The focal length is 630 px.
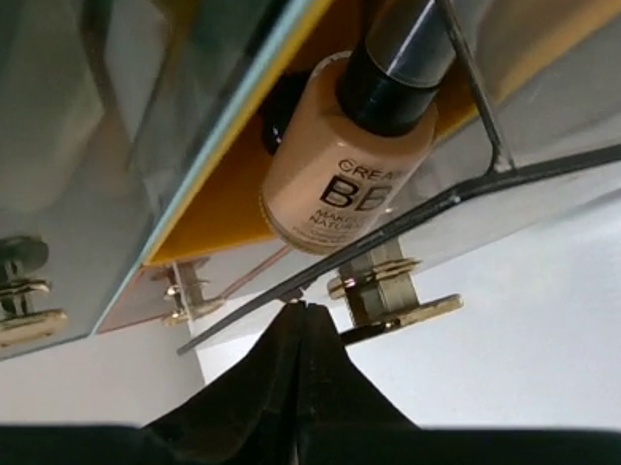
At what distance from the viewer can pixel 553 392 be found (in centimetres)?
26.9

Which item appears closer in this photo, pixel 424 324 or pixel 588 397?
pixel 588 397

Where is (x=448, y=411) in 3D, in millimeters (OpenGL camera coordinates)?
(76, -99, -339)

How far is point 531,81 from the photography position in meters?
0.104

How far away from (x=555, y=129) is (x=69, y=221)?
0.115 metres

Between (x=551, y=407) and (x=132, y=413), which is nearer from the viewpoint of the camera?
(x=551, y=407)

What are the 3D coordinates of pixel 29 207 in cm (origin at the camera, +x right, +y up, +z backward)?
(-6.3, 0.6, -14.1)

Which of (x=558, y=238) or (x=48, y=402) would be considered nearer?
(x=558, y=238)

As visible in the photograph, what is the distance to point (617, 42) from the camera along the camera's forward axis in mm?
108

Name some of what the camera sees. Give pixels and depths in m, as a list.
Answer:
- beige BB bottle [339, 172]: 0.129 m

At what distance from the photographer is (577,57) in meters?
0.107

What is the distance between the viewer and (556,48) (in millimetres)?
105

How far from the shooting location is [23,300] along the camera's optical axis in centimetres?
19.2

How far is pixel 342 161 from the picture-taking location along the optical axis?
126 mm

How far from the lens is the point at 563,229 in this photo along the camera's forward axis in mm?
250

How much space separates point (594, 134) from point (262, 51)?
6.0 centimetres

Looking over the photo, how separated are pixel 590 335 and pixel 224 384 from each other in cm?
19.9
